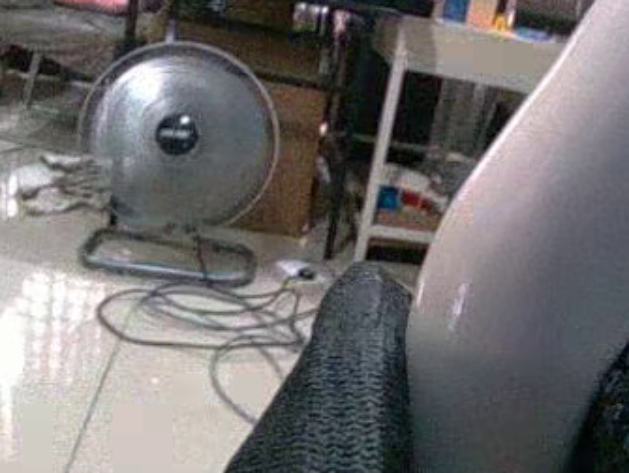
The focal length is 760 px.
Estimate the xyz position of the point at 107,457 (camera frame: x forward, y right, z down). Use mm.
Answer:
(1138, -294, 319)

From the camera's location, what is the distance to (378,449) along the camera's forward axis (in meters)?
0.061

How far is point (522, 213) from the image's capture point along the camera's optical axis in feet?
0.222

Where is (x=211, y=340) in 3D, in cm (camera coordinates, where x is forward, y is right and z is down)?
(149.2, -19.3, 20.1)

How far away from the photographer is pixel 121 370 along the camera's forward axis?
135.3 centimetres

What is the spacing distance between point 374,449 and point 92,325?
148.5 centimetres

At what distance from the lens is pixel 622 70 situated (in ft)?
0.209

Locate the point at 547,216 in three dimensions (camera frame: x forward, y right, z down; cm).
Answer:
(6.6, 2.1, -0.2)

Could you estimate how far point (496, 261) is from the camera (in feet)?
0.225

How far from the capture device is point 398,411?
0.068 metres

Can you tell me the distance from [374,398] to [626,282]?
0.025m

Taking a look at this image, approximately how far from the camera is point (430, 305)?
0.244 ft

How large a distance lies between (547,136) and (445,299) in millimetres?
18

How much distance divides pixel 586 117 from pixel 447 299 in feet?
0.070

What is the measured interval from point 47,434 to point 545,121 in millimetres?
1212

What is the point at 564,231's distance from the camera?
0.215 feet

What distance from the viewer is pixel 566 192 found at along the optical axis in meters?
0.066
